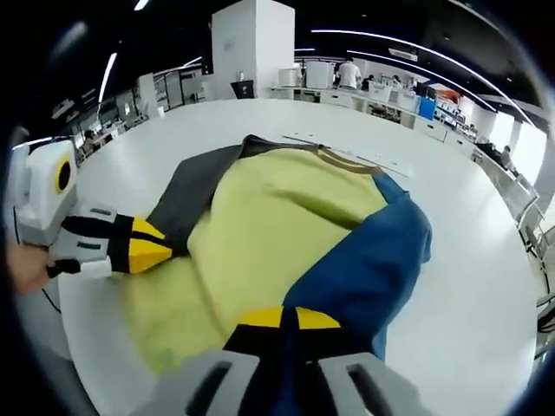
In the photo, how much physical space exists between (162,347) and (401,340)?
194 mm

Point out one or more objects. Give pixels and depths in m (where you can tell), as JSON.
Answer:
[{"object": "blue sleeve", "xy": [364, 269], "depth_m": 0.119}, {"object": "white pillar", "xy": [254, 43]}, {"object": "yellow-green garment", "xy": [277, 217], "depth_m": 0.199}, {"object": "white table", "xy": [468, 286]}, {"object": "dark grey sleeve", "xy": [186, 204], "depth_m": 0.200}]

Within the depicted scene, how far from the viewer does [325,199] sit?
20.8 cm

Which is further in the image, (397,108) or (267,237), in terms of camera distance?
(397,108)

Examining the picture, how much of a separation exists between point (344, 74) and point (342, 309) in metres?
4.447

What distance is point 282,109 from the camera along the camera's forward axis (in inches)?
25.89

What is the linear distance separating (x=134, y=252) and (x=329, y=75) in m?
2.503

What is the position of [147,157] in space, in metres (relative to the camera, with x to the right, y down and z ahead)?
(-0.385, -0.182, 0.376)

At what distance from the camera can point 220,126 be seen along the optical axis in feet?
1.647

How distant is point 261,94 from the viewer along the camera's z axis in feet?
7.118

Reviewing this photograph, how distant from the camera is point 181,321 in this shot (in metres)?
0.115

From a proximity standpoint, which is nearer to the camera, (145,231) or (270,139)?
(145,231)

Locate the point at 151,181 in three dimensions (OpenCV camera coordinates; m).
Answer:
(-0.261, -0.080, 0.276)

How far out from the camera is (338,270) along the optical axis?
0.126 m

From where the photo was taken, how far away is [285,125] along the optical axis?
0.471 meters

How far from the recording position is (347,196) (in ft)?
0.737

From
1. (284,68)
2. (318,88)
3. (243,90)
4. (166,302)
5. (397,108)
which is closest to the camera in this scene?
(166,302)

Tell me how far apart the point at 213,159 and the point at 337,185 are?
21.2cm
